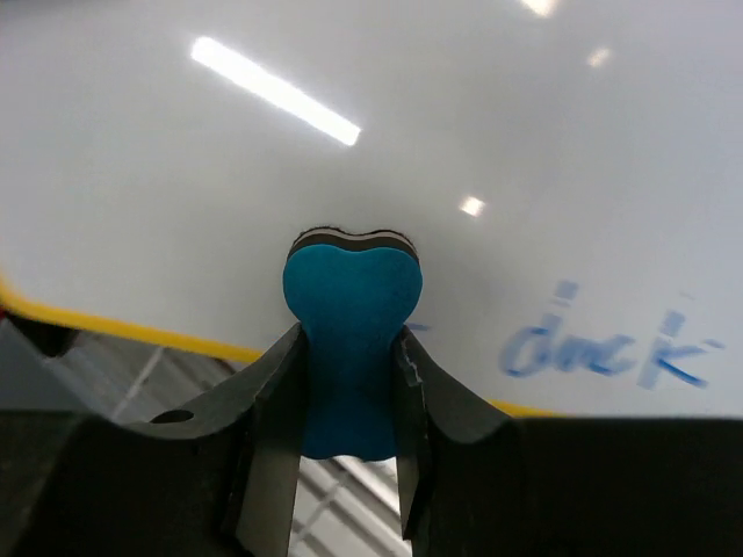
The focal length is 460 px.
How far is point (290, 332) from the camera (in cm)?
13.5
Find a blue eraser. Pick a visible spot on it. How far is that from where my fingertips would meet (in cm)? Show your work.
Where the fingertips would meet: pixel (352, 336), depth ~ 14.9 cm
Blue eraser: pixel (352, 308), depth ~ 12.2 cm
Forward = object depth - fingertip depth = 12.2 - 14.9 = -2.7 cm
Right of the fingertips ~ 0.1 cm
Down from the fingertips ~ -1.0 cm
Straight-line distance = sqrt(forward**2 + right**2 + down**2) = sqrt((-2.7)**2 + 0.1**2 + (-1.0)**2) = 2.9 cm
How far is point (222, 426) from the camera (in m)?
0.068
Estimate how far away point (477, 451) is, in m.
0.042
